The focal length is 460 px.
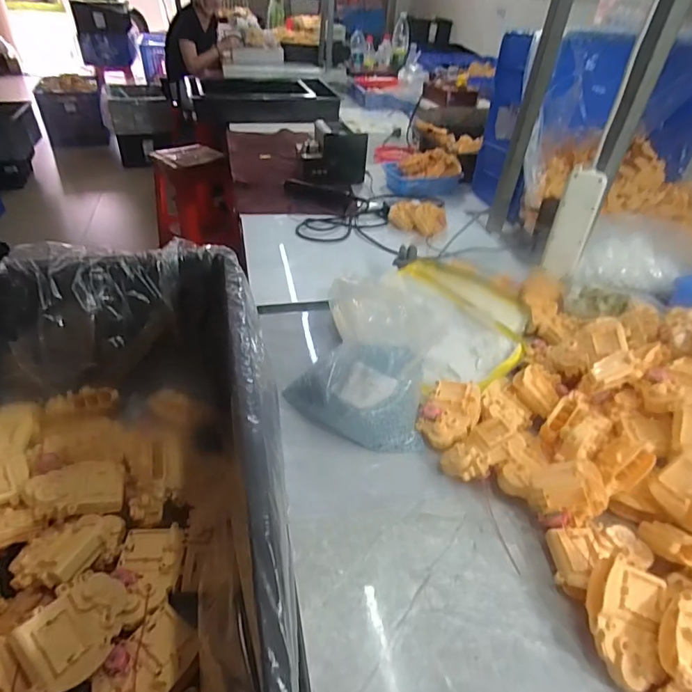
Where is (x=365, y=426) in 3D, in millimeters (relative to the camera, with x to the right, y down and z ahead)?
(25, 100, 575)

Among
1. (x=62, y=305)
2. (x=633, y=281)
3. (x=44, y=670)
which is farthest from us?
(x=633, y=281)

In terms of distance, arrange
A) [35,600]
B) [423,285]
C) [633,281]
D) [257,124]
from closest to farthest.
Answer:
[35,600] < [423,285] < [633,281] < [257,124]

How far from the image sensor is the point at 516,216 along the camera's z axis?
111.8 cm

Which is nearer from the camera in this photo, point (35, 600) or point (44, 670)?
point (44, 670)

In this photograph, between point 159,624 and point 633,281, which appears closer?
point 159,624

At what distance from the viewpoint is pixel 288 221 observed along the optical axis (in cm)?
110.2

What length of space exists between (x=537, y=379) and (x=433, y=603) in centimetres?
32.8

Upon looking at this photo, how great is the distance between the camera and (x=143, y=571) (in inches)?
19.04

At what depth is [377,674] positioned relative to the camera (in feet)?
1.338

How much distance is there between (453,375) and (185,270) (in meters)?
0.401

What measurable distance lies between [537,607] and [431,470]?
0.179 meters

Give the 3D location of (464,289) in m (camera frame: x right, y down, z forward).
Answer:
(0.210, -0.101, 0.821)

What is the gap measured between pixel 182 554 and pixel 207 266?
340 millimetres

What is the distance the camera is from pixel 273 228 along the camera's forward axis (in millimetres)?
1068

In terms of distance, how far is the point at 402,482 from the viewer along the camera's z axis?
0.564 m

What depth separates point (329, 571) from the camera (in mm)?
475

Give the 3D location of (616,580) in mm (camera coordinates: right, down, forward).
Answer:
(249, 216, 427)

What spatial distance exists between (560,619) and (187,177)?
2316 millimetres

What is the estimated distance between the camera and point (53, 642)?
0.381 m

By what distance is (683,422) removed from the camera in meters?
0.543

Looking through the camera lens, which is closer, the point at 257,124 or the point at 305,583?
the point at 305,583

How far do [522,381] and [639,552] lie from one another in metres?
0.236
